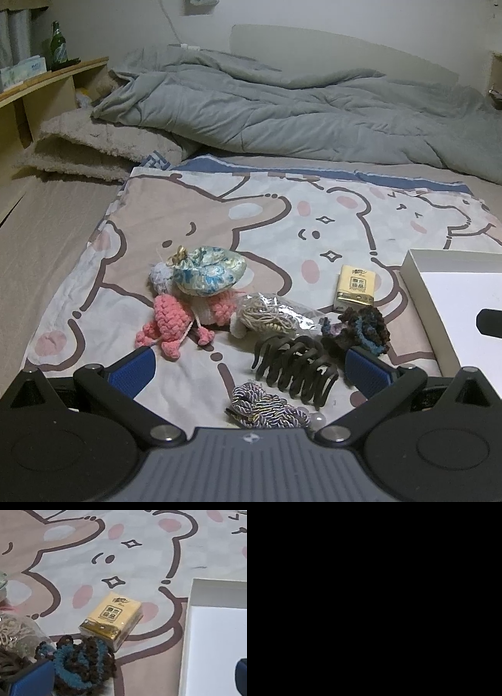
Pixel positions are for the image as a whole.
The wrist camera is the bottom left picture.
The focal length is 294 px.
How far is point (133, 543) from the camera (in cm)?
52.1
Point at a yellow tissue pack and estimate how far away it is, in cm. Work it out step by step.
Pixel: (111, 620)
Endpoints: (96, 606), (130, 632)
Apparent size = √((130 − 96)² + (632 − 606)²) = 43 px
True size ≈ 5.6 cm
Distance = focal length × true size ÷ apparent size = 294 × 5.6 ÷ 43 = 38.3 cm
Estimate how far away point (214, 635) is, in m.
0.374
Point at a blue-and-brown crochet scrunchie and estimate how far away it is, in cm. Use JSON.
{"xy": [82, 666], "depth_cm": 30.0}
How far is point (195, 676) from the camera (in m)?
0.332
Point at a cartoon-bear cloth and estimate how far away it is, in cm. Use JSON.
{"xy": [141, 536], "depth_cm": 53.7}
